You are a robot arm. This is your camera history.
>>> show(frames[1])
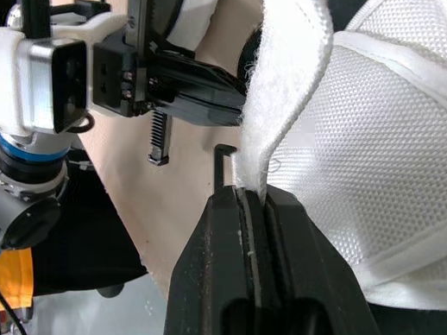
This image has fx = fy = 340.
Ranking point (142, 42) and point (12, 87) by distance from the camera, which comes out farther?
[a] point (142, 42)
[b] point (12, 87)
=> [a] point (142, 42)
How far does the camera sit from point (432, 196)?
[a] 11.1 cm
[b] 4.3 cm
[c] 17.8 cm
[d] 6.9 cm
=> [a] 11.1 cm
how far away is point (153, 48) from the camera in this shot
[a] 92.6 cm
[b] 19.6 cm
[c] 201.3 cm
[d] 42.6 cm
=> [b] 19.6 cm
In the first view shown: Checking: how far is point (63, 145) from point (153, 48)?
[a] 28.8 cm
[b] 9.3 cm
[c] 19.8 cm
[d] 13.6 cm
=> [d] 13.6 cm
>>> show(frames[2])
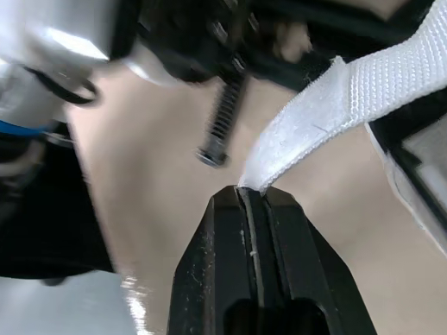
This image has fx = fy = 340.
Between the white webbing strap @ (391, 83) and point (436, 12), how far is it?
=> 1.8 cm.
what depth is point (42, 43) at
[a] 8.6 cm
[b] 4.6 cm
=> [a] 8.6 cm
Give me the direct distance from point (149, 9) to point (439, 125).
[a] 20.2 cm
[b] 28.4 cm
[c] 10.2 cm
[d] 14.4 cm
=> [c] 10.2 cm
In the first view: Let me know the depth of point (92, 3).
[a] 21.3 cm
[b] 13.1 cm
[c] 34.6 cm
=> [a] 21.3 cm
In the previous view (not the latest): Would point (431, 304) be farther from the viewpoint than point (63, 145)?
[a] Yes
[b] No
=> [b] No
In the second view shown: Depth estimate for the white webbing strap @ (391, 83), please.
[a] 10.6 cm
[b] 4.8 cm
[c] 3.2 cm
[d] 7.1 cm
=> [d] 7.1 cm
